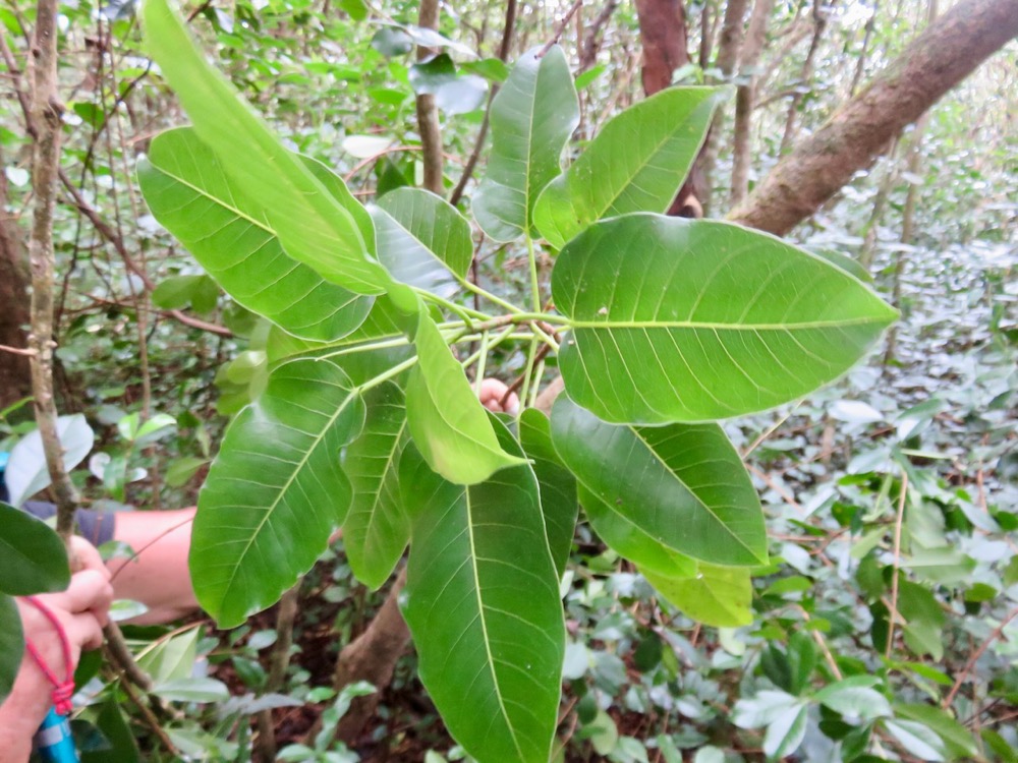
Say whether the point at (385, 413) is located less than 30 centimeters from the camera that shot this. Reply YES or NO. NO
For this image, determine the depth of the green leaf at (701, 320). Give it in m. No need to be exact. 0.42 meters
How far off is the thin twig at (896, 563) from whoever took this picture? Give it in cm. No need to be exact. 79 centimeters
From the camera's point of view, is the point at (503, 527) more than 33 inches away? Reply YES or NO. NO
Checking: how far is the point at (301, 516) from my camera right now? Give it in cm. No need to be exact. 52 centimeters
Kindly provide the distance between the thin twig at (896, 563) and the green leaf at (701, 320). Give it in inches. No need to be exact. 22 inches
